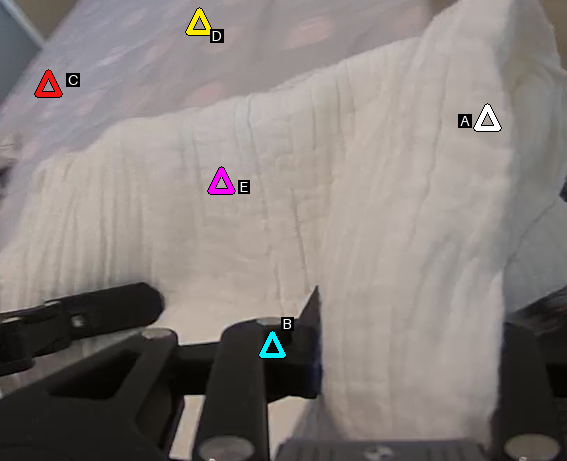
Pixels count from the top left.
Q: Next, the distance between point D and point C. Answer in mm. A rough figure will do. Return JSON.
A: {"answer_mm": 560}
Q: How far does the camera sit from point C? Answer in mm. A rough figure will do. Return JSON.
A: {"answer_mm": 1227}
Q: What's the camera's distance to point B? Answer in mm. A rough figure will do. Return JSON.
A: {"answer_mm": 91}
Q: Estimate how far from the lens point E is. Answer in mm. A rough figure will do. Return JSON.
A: {"answer_mm": 163}
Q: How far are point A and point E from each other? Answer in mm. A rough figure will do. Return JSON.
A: {"answer_mm": 99}
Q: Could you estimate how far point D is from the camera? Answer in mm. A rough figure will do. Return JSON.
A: {"answer_mm": 910}
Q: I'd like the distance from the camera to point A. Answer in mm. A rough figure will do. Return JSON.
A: {"answer_mm": 79}
